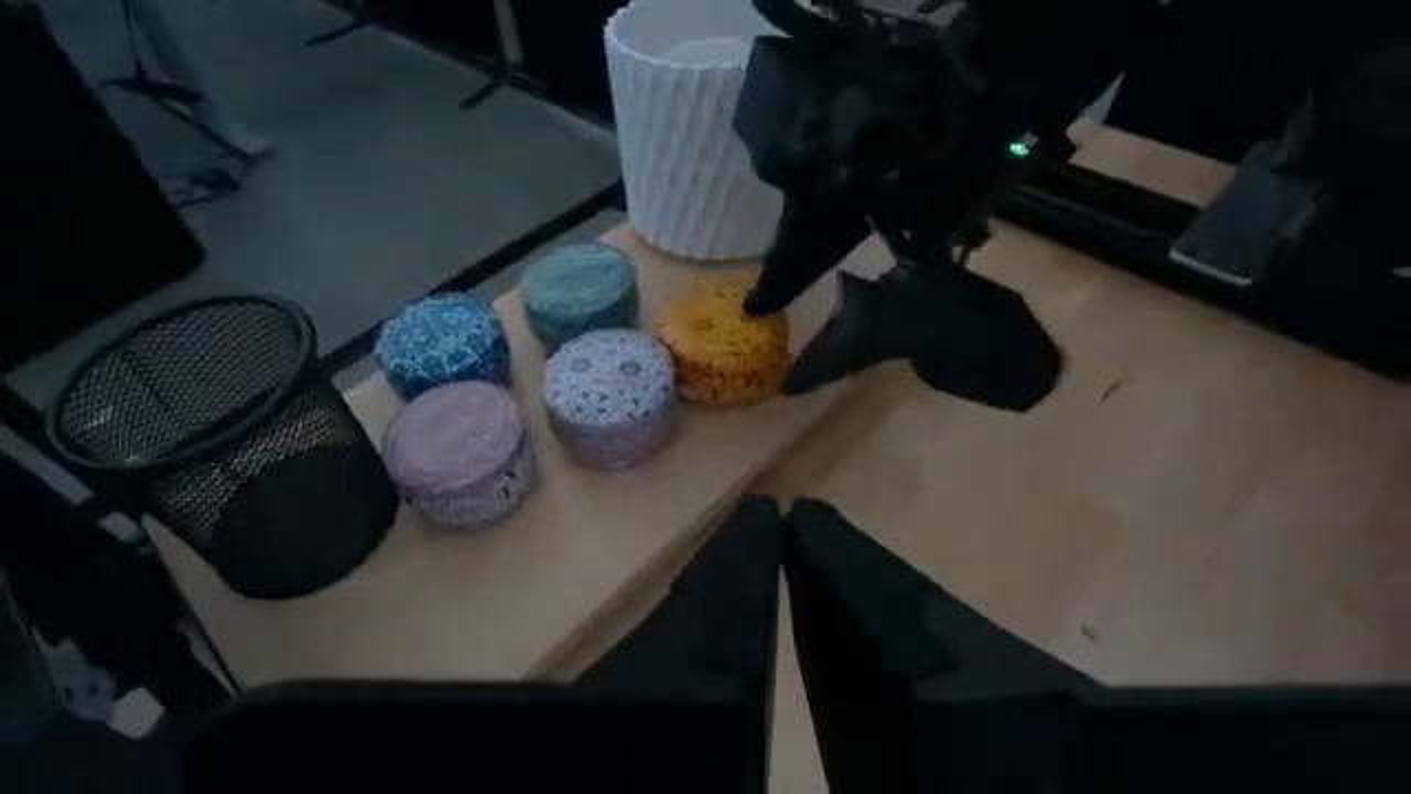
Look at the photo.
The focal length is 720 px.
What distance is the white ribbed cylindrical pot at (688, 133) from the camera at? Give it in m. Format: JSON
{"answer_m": 0.380}
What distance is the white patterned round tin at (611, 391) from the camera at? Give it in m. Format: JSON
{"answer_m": 0.328}
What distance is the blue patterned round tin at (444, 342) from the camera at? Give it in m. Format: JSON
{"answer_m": 0.350}
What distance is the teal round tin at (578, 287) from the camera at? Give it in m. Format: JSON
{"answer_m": 0.377}
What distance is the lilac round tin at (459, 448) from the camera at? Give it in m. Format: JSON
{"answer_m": 0.311}
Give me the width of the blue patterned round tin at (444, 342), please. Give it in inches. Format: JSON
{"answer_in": 2.5}
